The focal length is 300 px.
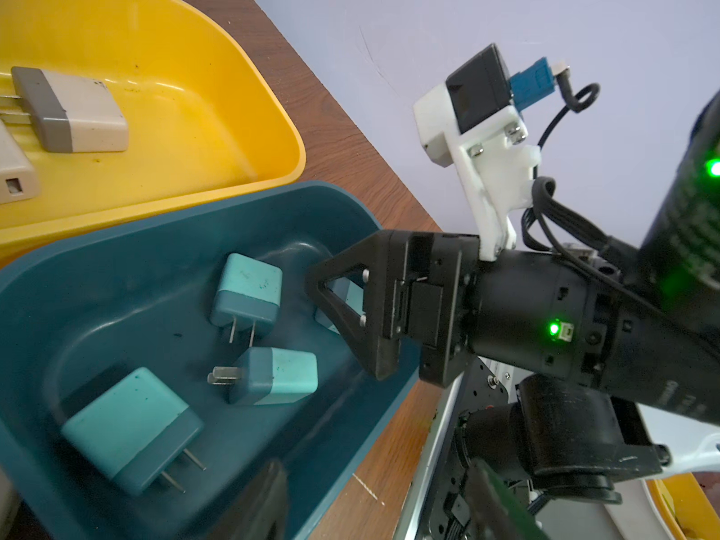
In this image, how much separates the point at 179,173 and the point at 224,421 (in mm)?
185

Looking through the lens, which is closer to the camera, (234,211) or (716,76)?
(234,211)

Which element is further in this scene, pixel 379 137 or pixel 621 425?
pixel 379 137

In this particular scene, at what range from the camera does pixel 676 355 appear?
0.327ft

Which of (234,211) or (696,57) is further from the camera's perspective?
(696,57)

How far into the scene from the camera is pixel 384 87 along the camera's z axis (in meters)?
0.47

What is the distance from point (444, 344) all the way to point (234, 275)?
0.15 m

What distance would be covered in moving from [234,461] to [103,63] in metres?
0.29

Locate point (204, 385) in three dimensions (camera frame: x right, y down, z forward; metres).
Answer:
(-0.099, 0.070, 0.193)

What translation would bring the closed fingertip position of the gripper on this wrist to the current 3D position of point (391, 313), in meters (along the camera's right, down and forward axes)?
(0.010, -0.039, 0.041)

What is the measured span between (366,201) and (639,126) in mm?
342

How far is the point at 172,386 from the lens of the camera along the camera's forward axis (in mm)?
183

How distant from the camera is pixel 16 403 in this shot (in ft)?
0.41

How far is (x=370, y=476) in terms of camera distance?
0.23 meters

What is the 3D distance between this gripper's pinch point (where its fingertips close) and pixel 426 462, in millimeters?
207

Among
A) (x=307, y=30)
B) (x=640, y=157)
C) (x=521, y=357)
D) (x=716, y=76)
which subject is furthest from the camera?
(x=307, y=30)

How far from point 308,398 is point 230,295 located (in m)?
0.09

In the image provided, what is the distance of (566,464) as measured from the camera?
0.638ft

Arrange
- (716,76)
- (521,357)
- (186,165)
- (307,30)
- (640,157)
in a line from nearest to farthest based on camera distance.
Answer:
(521,357)
(186,165)
(716,76)
(640,157)
(307,30)

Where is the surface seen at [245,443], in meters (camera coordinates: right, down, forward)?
(-0.072, 0.104, 0.189)

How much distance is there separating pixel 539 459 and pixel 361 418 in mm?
140

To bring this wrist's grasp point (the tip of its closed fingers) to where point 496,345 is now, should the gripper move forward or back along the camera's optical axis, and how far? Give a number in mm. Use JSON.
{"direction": "forward", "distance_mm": 49}

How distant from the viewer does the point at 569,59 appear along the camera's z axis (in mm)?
372

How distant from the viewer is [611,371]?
0.368 ft

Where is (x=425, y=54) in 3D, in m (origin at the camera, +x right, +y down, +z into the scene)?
(0.091, -0.271, 0.431)

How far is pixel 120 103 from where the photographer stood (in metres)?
0.26

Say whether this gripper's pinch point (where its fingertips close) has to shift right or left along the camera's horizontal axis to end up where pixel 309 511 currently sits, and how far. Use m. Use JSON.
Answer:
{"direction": "left", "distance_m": 0.028}
